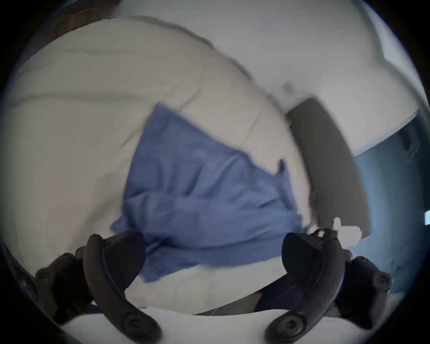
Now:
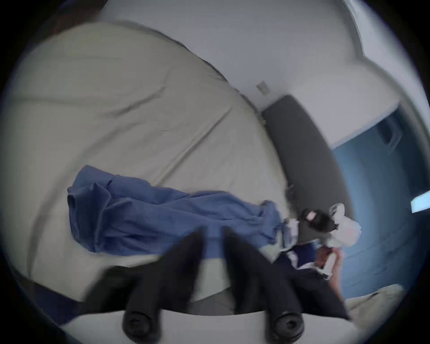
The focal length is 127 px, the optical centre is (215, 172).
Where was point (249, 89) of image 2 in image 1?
[275, 90]
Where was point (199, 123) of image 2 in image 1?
[236, 131]
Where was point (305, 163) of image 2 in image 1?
[329, 168]
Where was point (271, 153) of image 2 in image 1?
[297, 157]
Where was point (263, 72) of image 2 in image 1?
[288, 74]
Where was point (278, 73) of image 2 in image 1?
[303, 75]
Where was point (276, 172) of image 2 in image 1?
[301, 176]
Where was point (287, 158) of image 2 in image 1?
[312, 162]
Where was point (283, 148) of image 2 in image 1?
[308, 152]
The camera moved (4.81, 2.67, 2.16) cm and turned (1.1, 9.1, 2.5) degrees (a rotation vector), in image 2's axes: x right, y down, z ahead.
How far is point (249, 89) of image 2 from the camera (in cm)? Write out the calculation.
Same point in image 1: (275, 90)
Lens distortion: too large to triangulate
Depth: about 122.3 cm
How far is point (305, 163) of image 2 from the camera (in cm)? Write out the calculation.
Same point in image 1: (329, 168)
Lens distortion: too large to triangulate
Depth: about 91.0 cm
